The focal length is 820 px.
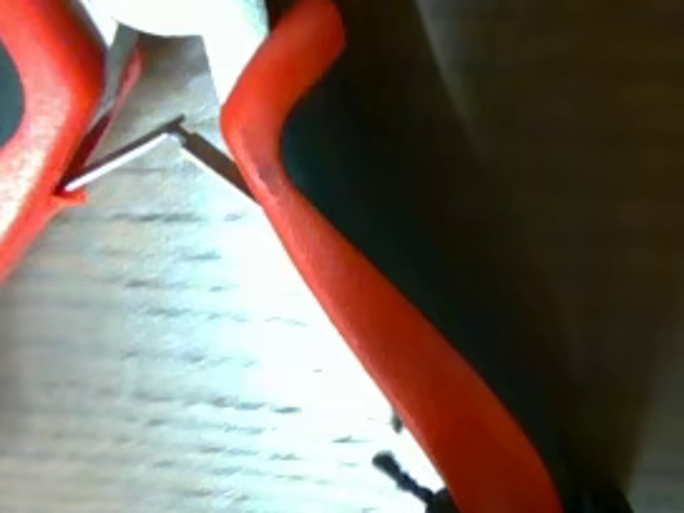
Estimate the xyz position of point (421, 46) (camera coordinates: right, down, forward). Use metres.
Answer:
(0.007, -0.018, 0.070)

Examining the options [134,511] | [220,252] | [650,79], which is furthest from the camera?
[134,511]

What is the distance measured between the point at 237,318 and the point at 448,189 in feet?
0.09

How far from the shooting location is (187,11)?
0.223 ft

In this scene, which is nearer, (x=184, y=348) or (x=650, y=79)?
(x=650, y=79)

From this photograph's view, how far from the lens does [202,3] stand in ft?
0.22

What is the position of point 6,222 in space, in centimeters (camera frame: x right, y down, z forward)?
(-2.8, -0.3, 7.9)

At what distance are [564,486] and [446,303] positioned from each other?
0.02m

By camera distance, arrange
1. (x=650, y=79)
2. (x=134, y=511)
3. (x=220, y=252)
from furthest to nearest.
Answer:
(x=134, y=511), (x=220, y=252), (x=650, y=79)

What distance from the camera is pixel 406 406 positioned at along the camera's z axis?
0.07 m

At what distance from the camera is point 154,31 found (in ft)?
0.23

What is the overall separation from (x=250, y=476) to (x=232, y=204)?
1.48 inches

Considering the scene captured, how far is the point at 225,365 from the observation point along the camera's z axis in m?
0.10

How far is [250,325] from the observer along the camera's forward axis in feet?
0.30

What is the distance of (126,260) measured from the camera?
0.09m

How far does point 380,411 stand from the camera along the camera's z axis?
92 millimetres

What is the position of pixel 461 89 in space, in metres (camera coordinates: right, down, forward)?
(0.011, -0.015, 0.071)

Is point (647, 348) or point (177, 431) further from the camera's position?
point (177, 431)

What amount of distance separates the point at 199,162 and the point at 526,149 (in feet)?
0.10

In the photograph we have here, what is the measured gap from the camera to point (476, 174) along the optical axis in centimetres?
7.5

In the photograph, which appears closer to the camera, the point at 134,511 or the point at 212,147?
the point at 212,147

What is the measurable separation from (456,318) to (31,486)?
0.07m
